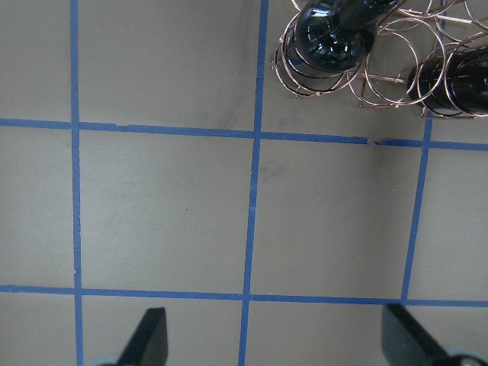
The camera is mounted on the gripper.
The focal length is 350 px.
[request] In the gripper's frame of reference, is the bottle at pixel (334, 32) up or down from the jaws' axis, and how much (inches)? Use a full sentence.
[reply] The up/down move of the end effector in its own frame that lines it up with the bottle at pixel (334, 32) is 6.6 inches up.
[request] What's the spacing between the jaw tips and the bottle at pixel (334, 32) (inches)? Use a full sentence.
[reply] From the end effector fingertips to the bottle at pixel (334, 32) it is 8.9 inches.
